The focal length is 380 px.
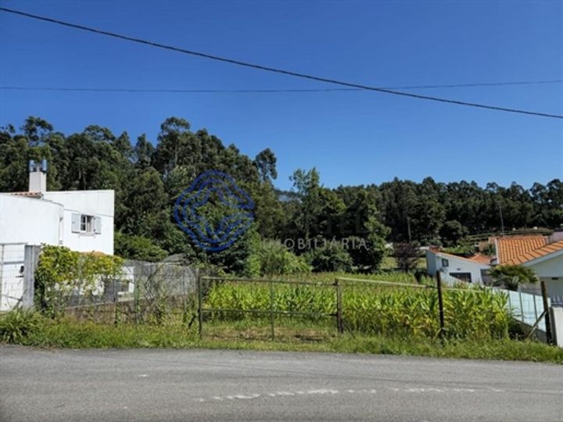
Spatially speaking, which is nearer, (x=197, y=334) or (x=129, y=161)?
(x=197, y=334)

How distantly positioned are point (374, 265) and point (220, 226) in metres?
20.2

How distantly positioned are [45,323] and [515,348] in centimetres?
947

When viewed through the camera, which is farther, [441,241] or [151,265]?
[441,241]

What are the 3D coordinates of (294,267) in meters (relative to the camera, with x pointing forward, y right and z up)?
(27.92, 0.95, -4.17)

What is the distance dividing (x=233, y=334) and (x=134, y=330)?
2.20 metres

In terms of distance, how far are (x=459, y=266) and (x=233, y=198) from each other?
18.5 metres

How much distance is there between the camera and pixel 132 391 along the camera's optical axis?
15.9 ft

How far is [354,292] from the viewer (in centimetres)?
1035

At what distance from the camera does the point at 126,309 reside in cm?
921

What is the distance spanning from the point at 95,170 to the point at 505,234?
2606 inches

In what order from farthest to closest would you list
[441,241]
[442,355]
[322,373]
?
[441,241]
[442,355]
[322,373]

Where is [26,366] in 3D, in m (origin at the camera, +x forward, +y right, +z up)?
(5.94, -3.99, -2.43)

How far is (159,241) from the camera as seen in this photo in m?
33.5

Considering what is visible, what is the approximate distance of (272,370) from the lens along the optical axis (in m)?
5.97

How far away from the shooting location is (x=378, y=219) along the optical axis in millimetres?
44250

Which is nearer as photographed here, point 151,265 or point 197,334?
point 197,334

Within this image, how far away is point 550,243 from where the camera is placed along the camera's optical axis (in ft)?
59.4

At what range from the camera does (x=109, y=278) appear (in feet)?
31.5

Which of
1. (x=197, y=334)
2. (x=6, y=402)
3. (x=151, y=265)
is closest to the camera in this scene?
(x=6, y=402)

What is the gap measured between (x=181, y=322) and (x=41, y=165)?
1538 cm

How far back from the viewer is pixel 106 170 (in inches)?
1581

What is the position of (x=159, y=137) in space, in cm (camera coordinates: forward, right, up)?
(5225, -1683, 1006)
